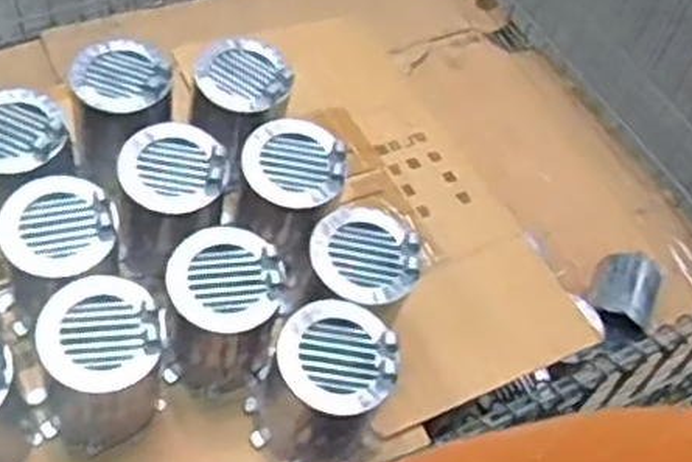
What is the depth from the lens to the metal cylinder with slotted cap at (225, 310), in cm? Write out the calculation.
Edge pixels: (223, 225), (223, 393)
Real size parallel to the image plane ≈ 13.4 cm
Size in the image = 393 - 225 = 168 px
Focal length ≈ 910 px
Depth = focal length * real size / size in the image = 910 * 13.4 / 168 = 72.6 cm
